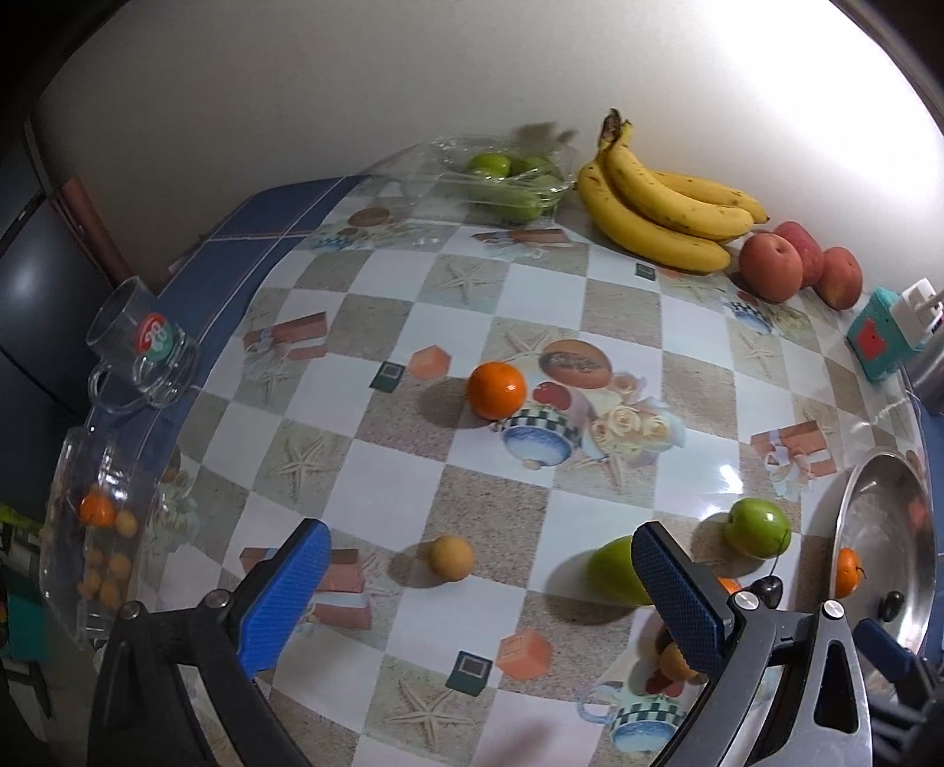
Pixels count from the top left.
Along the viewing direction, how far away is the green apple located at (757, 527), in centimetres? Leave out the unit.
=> 15.4
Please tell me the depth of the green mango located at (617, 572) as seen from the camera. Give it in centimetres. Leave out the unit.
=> 15.7
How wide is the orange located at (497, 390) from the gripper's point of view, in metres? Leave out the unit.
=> 0.036
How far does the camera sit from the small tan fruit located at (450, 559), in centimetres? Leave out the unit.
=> 17.4
